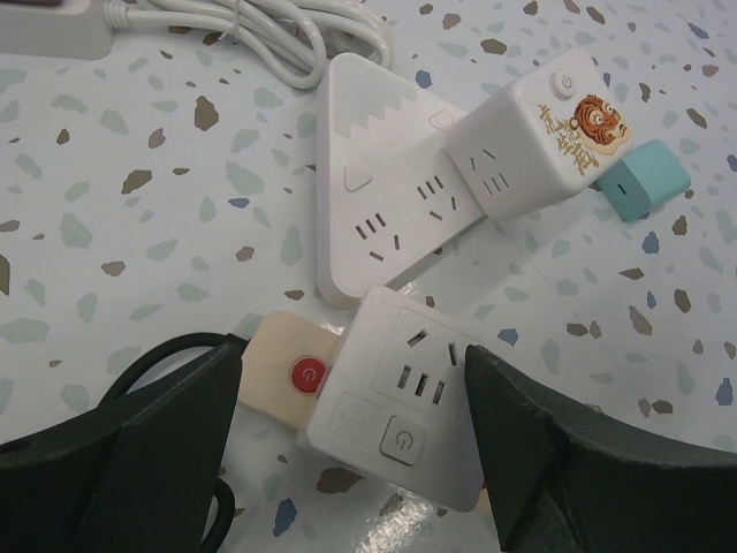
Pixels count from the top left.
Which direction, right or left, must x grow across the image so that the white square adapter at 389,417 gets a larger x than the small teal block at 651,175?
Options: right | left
left
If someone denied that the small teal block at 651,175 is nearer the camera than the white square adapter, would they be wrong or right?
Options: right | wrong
right
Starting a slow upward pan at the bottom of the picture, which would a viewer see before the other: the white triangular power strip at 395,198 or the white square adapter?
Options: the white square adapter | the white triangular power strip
the white square adapter
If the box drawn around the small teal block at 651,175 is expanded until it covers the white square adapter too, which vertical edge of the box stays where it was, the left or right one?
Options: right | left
right
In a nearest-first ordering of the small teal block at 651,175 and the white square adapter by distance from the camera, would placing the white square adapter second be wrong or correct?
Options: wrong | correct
wrong
